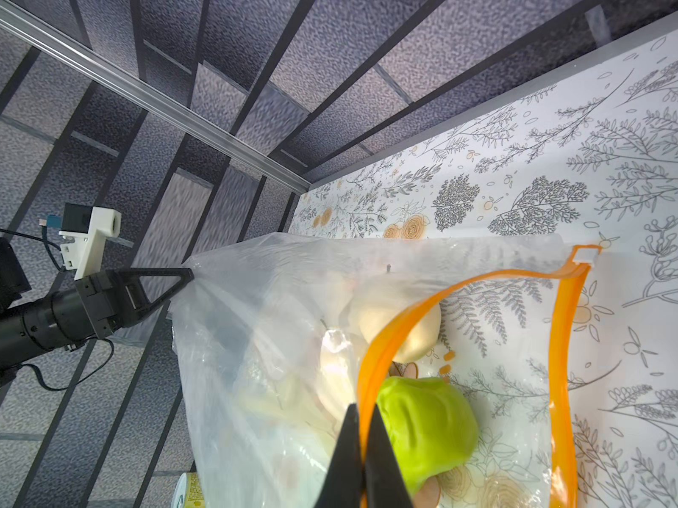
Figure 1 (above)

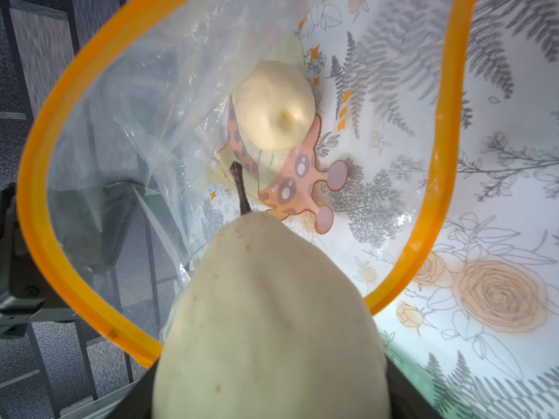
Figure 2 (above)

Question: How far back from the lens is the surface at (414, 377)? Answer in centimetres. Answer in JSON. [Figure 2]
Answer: {"estimate_cm": 18.3}

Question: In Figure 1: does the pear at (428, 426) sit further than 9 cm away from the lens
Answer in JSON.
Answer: {"estimate": true}

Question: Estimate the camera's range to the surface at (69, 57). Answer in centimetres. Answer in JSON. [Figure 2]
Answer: {"estimate_cm": 45.6}

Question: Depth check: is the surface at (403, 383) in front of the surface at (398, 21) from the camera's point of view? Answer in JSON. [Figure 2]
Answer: {"estimate": true}

